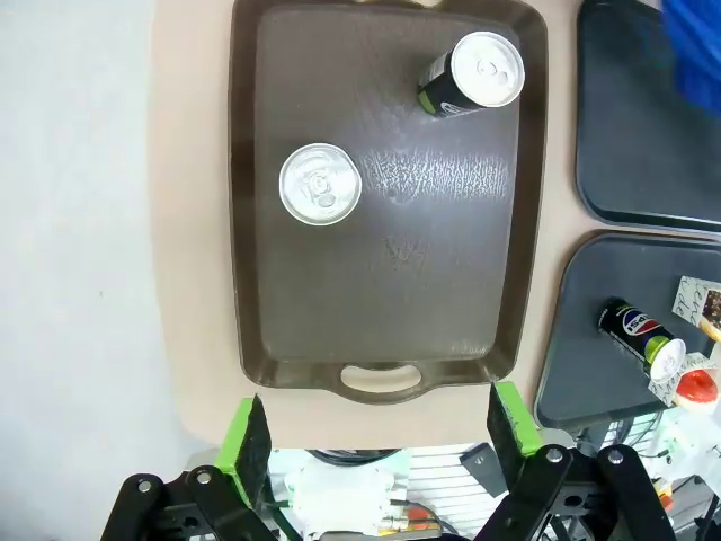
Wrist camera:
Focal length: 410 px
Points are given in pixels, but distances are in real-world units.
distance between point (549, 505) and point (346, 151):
33.2 centimetres.
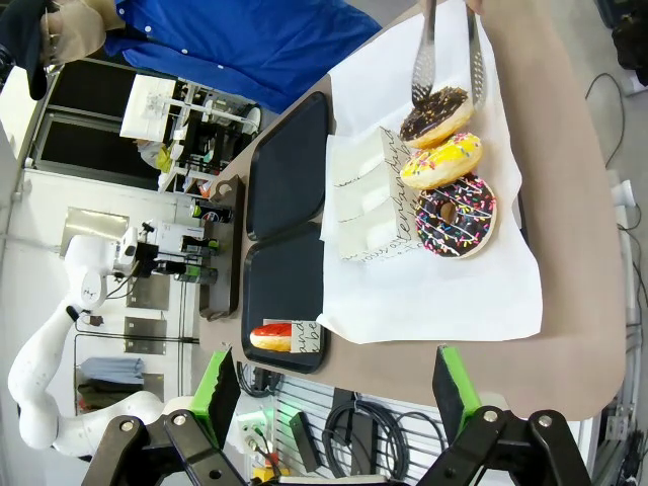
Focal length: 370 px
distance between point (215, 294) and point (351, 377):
55.3 centimetres.
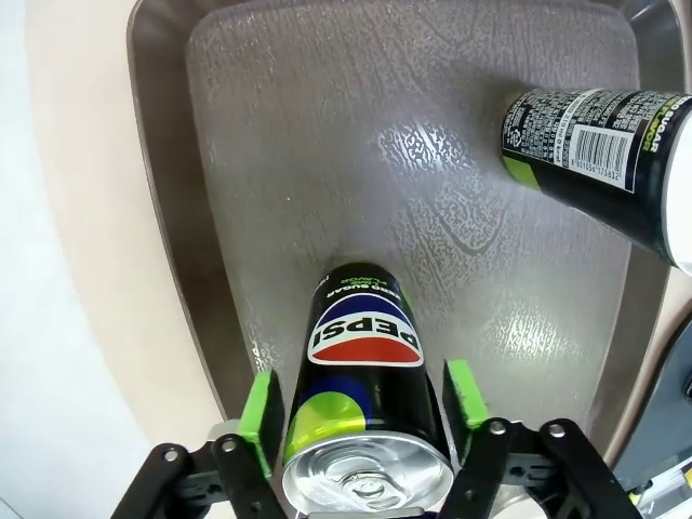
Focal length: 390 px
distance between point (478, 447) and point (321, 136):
14.7 centimetres.
